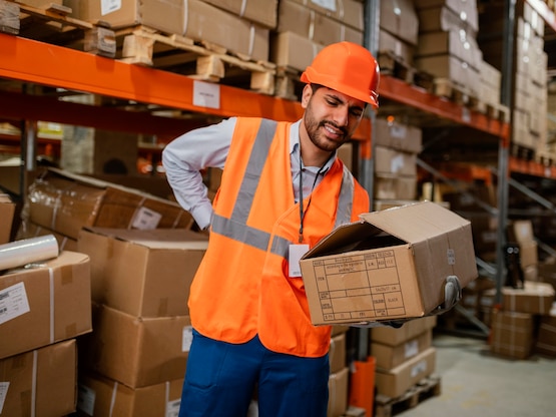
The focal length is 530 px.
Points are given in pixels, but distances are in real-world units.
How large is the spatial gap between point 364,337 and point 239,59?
2.33m

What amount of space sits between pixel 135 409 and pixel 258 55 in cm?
209

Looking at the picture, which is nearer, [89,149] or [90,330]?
[90,330]

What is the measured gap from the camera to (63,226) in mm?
3374

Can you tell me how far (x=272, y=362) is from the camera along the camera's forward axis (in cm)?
217

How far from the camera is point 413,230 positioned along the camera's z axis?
1964mm

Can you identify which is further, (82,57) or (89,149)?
(89,149)

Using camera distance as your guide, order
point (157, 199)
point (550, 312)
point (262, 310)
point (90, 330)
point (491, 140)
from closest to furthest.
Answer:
point (262, 310), point (90, 330), point (157, 199), point (550, 312), point (491, 140)

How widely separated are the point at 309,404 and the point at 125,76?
1.76 m

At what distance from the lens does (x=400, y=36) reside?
15.2 ft

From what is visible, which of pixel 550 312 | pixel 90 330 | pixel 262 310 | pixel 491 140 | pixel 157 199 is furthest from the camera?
pixel 491 140

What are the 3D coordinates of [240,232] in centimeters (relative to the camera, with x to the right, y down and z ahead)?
(-15, 10, 221)

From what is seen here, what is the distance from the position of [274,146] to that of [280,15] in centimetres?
144

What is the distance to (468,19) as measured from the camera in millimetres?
5573

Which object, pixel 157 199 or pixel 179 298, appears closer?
pixel 179 298

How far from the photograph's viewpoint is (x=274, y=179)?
2.24m

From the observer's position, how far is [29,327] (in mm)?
2294

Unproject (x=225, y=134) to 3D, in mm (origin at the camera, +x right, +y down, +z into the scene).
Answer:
(-226, -319, 2304)

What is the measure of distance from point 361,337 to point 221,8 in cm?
263

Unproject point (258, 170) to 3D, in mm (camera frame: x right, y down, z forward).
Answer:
(-81, -160, 2264)

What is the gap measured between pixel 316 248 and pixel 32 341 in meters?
1.32

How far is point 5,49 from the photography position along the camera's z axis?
7.14ft

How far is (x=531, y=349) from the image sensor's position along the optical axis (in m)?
6.19
